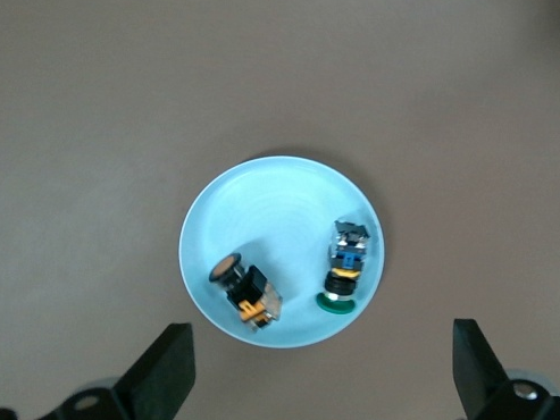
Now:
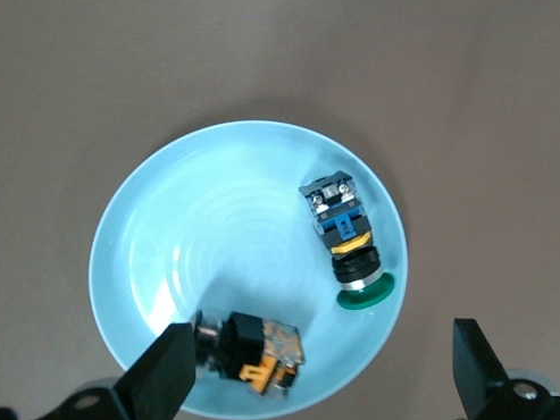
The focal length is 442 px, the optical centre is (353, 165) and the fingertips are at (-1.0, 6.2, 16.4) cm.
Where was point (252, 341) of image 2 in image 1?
[257, 289]
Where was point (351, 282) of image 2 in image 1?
[331, 292]
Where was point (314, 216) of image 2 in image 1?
[335, 243]
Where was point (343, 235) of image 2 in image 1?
[344, 265]
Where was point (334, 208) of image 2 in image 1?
[349, 247]
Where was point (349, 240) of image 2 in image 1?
[345, 269]
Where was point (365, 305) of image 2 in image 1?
[329, 310]
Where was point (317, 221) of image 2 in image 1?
[335, 248]
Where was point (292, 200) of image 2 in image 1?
[327, 224]
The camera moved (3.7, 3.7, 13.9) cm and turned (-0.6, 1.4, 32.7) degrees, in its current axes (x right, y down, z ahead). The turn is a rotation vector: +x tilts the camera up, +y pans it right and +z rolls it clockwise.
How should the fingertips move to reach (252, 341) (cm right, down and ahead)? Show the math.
Match in image 1: (257, 289)
Lens distortion: small
Corrected for the turn = (257, 289) rotated by (0.6, -1.4, -32.7) degrees = (328, 320)
Disparity in x = 328 − 252 = 76 px
Pixels from centre = 328 − 353 = -25 px
Depth = (focal length × move right − pixels from centre × move ahead) ÷ disparity = (442 × 3.7 − (-25) × 13.9) ÷ 76 = (1635.4 − (-347.5)) ÷ 76 = 1982.9 ÷ 76 = 26.1 cm
Right of the camera = (x − centre x) × depth ÷ focal length = (252 − 353) × 26.1 ÷ 442 = -6.0 cm
Down from the camera = (y − centre y) × depth ÷ focal length = (341 − 165) × 26.1 ÷ 442 = 10.4 cm
From the fingertips = (right, down, depth) − fingertips = (-6.0, 10.4, 26.1) − (-1.0, 6.2, 16.4) = (-5.0, 4.2, 9.7) cm
Between the fingers? no
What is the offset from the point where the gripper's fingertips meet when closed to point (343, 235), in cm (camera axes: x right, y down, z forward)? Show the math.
Match in image 1: (344, 265)
Lens distortion: small
Corrected for the turn = (344, 265) rotated by (0.6, -1.4, -32.7) degrees = (388, 252)
Disparity in x = 388 − 343 = 45 px
Pixels from centre = 388 − 353 = 35 px
Depth = (focal length × move right − pixels from centre × move ahead) ÷ disparity = (442 × 3.7 − 35 × 13.9) ÷ 45 = (1635.4 − 486.5) ÷ 45 = 1148.9 ÷ 45 = 25.5 cm
Right of the camera = (x − centre x) × depth ÷ focal length = (343 − 353) × 25.5 ÷ 442 = -0.6 cm
Down from the camera = (y − centre y) × depth ÷ focal length = (235 − 165) × 25.5 ÷ 442 = 4.0 cm
From the fingertips = (right, down, depth) − fingertips = (-0.6, 4.0, 25.5) − (-1.0, 6.2, 16.4) = (0.4, -2.2, 9.1) cm
Between the fingers? no
